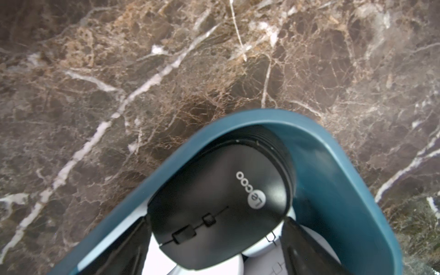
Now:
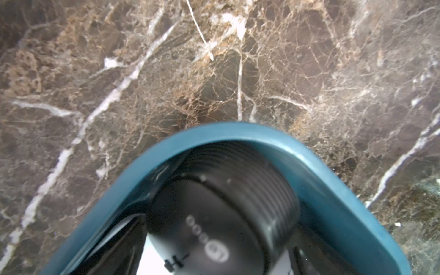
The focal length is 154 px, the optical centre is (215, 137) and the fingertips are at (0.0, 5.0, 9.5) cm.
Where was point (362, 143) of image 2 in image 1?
[365, 154]
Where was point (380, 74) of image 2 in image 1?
[388, 95]
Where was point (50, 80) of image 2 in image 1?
[102, 57]
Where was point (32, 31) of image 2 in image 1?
[94, 12]
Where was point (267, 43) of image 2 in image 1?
[294, 53]
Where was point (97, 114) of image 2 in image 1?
[137, 94]
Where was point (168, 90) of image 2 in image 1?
[203, 82]
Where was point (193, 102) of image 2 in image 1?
[223, 96]
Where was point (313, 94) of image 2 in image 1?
[328, 104]
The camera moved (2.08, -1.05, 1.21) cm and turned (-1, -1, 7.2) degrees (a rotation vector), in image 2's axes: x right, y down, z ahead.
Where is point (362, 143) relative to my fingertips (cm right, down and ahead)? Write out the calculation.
Same point in image 1: (365, 154)
Lens distortion: small
Without the rotation = (365, 154) rotated by (1, 1, -7.2) degrees = (371, 132)
Parallax in y = 132 - 143 = -11 px
Pixels from centre = 132 - 137 = -5 px
Depth = (focal length × move down - pixels from centre × move ahead) / parallax = (154 × (-1.05) - (-5) × 1.21) / (-11) = (-161.7 - (-6.05)) / (-11) = -155.65 / (-11) = 14.2 cm
Right of the camera = (x - centre x) × depth / focal length = (362 - 215) × 14.2 / 154 = 13.6 cm
Down from the camera = (y - centre y) × depth / focal length = (143 - 137) × 14.2 / 154 = 0.6 cm
From the fingertips = (right, down, depth) - fingertips = (13.6, 0.6, 14.2) - (0.0, 5.0, 9.5) = (13.6, -4.4, 4.7) cm
Between the fingers? no
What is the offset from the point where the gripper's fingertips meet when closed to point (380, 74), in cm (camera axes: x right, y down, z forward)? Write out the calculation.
Same point in image 1: (388, 95)
Lens distortion: small
Without the rotation = (388, 95) rotated by (1, 1, -7.2) degrees = (388, 69)
Parallax in x = 388 - 380 = 8 px, too small to triangulate
Estimated depth ≈ 12.9 cm
Right of the camera ≈ 13.9 cm
Down from the camera ≈ -4.9 cm
From the fingertips = (right, down, depth) - fingertips = (13.9, -4.9, 12.9) - (0.0, 5.0, 9.5) = (13.9, -9.9, 3.4) cm
Between the fingers? no
